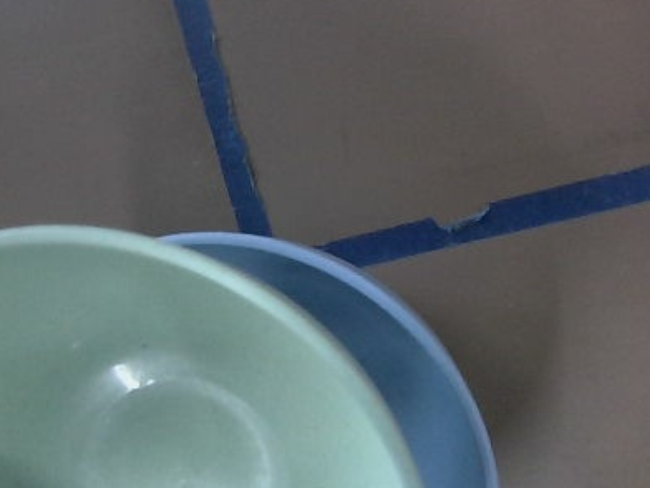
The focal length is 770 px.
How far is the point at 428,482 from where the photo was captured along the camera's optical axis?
0.225 metres

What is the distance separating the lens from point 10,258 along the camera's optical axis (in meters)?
0.149

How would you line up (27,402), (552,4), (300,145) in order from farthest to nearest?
(300,145), (552,4), (27,402)

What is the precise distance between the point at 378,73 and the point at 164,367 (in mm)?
101

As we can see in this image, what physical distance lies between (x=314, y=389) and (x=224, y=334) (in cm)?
2.4

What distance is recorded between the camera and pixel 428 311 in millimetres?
229

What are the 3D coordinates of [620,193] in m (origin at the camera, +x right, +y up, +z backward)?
(0.083, 0.014, -0.212)

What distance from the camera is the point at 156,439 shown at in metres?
0.199

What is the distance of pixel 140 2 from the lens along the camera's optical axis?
0.763 feet

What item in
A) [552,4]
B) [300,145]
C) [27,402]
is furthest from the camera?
[300,145]

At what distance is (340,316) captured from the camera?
0.227 meters

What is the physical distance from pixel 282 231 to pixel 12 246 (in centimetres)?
10.0

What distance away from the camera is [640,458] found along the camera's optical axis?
22.3 centimetres

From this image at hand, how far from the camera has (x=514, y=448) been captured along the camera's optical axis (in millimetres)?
231

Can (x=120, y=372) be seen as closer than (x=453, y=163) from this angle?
Yes

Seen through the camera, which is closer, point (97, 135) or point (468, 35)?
point (468, 35)

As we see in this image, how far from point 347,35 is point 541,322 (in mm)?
101

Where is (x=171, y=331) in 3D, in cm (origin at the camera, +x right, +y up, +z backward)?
(-3.5, -2.0, -18.0)

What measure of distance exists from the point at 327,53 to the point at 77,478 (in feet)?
0.443

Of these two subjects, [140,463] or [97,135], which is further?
[97,135]

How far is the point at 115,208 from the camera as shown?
0.246 metres

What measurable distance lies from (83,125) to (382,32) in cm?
9.7

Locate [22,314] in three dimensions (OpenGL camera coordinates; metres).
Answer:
(-0.064, -0.015, -0.166)
